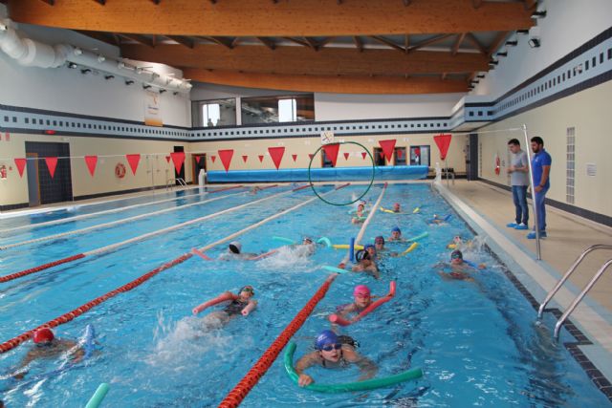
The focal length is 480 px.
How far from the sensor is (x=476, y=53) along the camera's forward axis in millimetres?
15930

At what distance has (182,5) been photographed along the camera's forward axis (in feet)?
38.3

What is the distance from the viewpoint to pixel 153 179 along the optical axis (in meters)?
19.5

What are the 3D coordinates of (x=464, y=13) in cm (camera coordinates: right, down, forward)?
(346, -416, 1045)

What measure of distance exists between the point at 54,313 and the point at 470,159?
701 inches

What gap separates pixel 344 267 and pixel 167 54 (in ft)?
48.6

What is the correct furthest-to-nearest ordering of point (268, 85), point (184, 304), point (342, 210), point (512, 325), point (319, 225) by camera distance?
point (268, 85) → point (342, 210) → point (319, 225) → point (184, 304) → point (512, 325)

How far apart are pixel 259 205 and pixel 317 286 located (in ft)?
26.1

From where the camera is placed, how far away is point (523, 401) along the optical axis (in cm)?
269

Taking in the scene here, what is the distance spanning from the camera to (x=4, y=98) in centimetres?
1276

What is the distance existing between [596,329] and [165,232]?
752 centimetres

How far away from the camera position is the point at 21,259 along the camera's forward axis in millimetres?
7098

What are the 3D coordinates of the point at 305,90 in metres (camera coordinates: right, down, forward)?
(-0.02, -5.14, 21.58)

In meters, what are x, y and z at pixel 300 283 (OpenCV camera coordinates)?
(-0.06, 0.91, 5.49)

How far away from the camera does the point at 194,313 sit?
14.1 ft

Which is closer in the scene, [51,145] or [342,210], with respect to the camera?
[342,210]

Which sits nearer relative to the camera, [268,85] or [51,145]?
[51,145]

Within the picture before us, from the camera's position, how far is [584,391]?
8.70 ft

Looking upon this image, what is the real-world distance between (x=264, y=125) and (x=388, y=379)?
21447 mm

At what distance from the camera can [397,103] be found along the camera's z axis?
72.4 feet

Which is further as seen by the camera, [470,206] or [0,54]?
[0,54]

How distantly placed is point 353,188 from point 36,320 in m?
14.5

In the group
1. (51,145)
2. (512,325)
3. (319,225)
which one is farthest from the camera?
(51,145)
